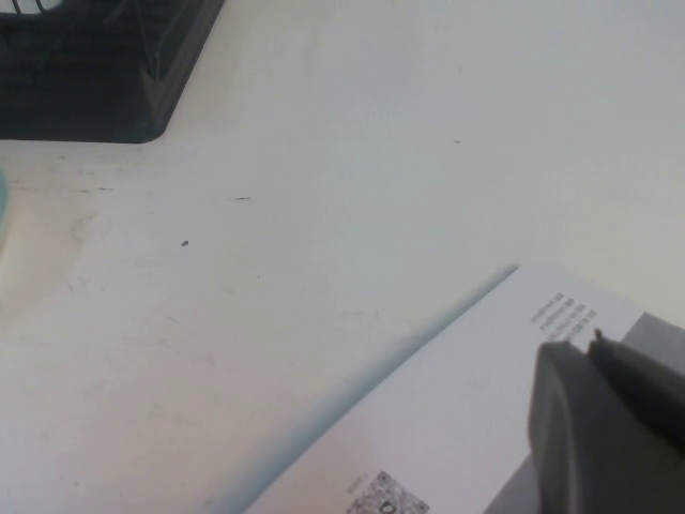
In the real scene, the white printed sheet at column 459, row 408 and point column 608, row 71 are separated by 34 cm, point to point.
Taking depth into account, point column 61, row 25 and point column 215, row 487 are 35 cm apart.
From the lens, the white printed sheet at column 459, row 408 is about 25 cm away.
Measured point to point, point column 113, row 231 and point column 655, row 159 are 32 cm apart.
